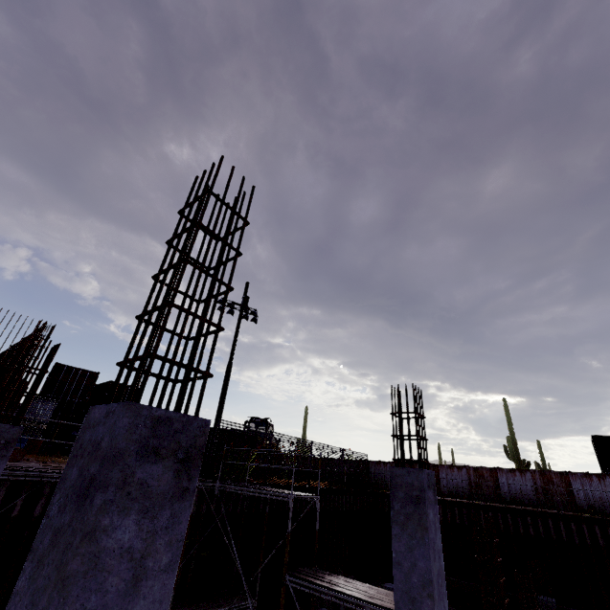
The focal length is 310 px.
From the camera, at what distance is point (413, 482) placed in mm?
5173

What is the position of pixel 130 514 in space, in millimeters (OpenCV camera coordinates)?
(-973, 1163, 1703)

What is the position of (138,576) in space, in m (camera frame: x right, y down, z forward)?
(-0.91, 1.47, 1.67)

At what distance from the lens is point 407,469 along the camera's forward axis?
17.4 ft

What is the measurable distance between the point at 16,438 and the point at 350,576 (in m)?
21.5

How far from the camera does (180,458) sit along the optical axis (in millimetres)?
1994

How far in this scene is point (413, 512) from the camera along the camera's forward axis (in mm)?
4982

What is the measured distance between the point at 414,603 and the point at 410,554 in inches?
22.1

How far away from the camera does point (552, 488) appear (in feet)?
60.3

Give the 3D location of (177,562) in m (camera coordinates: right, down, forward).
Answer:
(-0.77, 1.54, 1.84)

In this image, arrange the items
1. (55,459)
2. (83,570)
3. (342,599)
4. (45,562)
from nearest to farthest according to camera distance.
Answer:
(83,570) < (45,562) < (55,459) < (342,599)

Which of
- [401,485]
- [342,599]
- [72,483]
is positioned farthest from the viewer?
[342,599]

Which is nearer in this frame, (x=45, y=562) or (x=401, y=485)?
(x=45, y=562)

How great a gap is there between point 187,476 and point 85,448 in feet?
2.13

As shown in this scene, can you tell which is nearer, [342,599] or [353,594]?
[353,594]

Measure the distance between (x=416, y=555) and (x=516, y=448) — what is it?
33974 mm

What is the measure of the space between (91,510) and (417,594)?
5.12m

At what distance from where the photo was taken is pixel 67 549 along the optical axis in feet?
5.07

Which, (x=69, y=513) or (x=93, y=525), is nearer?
(x=93, y=525)

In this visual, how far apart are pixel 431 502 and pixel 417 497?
304mm

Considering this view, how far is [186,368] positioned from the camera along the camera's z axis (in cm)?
222

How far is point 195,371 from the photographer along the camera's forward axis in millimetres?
2271

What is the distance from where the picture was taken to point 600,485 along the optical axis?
18.6 meters
